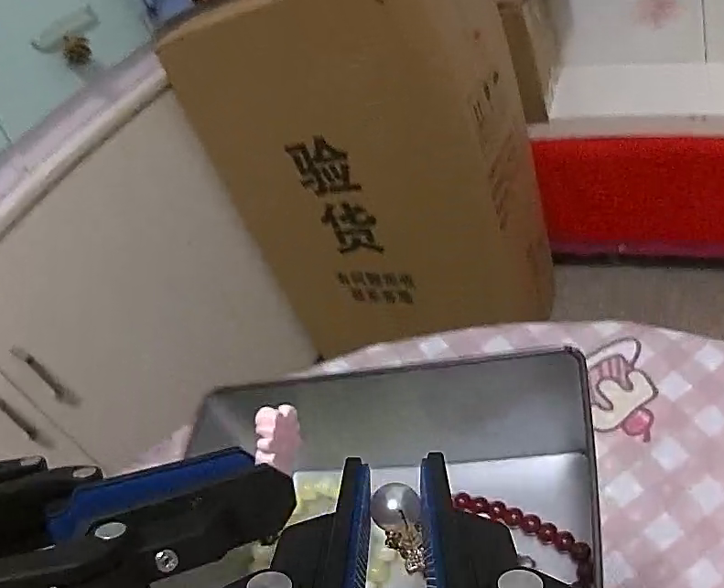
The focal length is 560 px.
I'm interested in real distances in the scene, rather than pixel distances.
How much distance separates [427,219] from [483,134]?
0.156 meters

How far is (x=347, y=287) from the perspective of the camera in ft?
3.423

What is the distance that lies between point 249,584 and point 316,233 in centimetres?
91.3

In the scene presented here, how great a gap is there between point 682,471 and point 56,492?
217 mm

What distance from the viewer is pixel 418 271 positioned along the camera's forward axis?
37.18 inches

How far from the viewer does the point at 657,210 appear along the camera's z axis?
1.059 meters

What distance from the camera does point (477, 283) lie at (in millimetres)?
917

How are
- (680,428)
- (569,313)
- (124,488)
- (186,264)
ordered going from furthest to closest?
1. (569,313)
2. (186,264)
3. (680,428)
4. (124,488)

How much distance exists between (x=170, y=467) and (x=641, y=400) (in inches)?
7.47

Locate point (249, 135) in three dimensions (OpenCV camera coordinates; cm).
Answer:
(-17.9, -25.3, 86.7)

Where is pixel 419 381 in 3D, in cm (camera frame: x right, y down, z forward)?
(2.0, 3.0, 19.4)

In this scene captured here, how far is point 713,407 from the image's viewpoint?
20.3 cm

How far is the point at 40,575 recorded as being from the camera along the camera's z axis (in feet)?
0.258

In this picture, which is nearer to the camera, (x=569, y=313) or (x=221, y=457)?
(x=221, y=457)

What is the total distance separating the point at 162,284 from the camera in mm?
883

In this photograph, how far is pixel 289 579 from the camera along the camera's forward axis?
0.078 meters

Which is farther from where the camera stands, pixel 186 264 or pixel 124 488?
pixel 186 264

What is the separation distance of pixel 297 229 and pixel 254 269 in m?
0.144

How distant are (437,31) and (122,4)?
0.592m

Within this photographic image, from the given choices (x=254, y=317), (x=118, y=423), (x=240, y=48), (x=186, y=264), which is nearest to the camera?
(x=240, y=48)

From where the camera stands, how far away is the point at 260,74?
0.767 metres

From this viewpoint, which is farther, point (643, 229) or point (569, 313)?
point (569, 313)

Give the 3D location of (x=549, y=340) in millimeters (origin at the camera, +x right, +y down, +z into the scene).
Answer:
(91, 22, 263)
